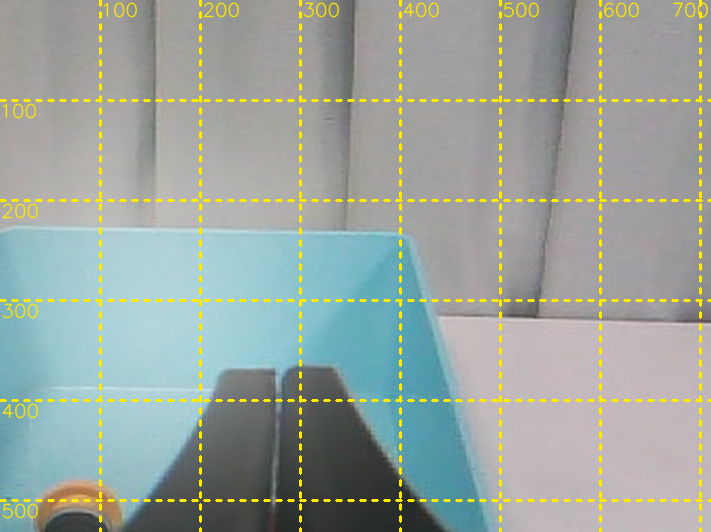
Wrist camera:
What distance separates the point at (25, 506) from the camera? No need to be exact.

49 cm

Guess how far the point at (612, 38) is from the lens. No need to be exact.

62 cm

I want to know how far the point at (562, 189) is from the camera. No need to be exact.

68 cm

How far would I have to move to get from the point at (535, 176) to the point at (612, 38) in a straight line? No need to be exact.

11 cm

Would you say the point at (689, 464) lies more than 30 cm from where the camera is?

yes

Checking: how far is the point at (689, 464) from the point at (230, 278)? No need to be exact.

26 cm

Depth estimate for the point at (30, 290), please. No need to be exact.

57 cm

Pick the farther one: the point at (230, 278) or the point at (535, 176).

the point at (535, 176)

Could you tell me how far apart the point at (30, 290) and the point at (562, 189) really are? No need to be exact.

35 cm

